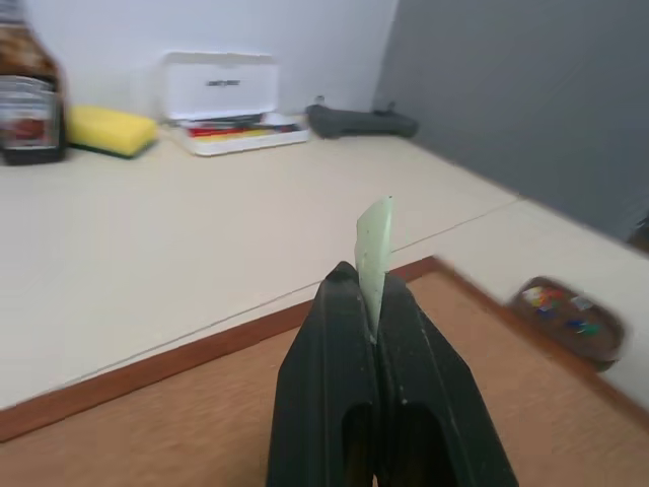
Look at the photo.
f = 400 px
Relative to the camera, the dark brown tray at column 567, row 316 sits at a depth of 35.7 cm.
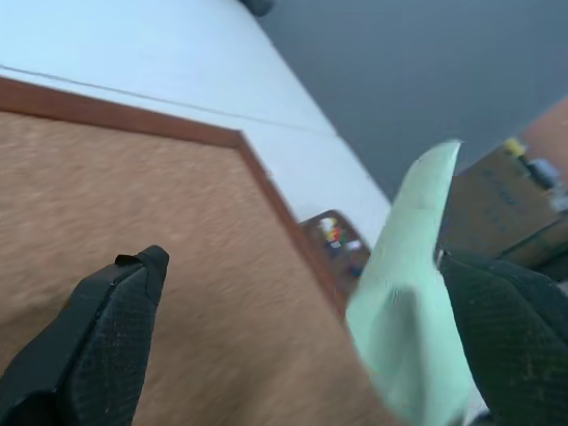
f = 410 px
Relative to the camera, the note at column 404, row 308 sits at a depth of 11.7 cm.
